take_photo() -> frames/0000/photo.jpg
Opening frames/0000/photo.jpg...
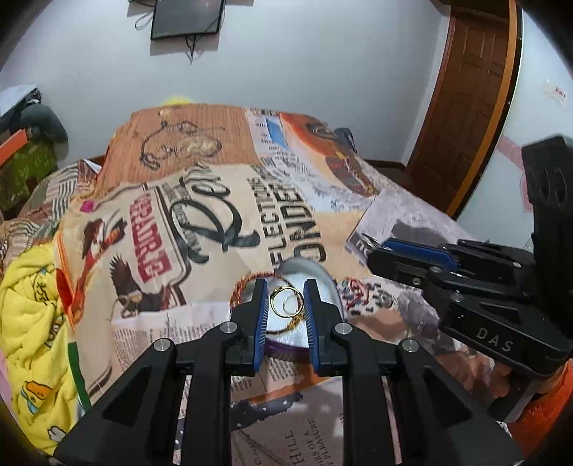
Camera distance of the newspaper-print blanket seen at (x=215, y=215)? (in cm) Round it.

26 cm

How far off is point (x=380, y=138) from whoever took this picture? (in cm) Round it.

177 cm

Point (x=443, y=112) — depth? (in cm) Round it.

141 cm

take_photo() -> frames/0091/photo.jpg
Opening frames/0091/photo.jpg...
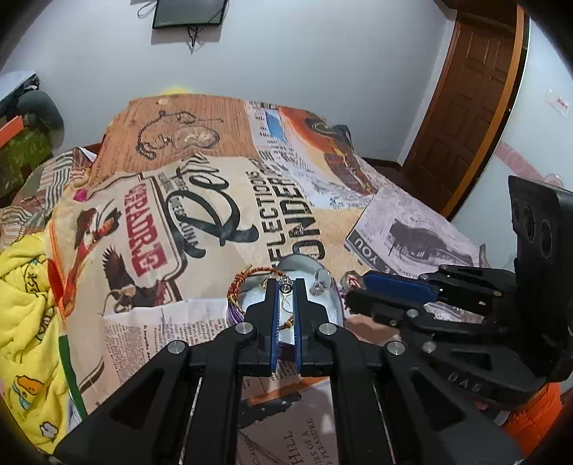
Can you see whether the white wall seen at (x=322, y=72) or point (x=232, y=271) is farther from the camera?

the white wall seen at (x=322, y=72)

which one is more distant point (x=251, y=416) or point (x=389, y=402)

point (x=251, y=416)

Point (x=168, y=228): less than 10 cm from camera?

nope

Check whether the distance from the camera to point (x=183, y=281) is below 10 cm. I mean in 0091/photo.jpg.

nope

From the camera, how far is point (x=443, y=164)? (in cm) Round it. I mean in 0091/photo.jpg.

155 cm

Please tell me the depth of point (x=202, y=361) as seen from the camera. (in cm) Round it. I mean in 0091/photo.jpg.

6 cm

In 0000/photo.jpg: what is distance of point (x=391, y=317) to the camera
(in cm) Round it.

23 cm

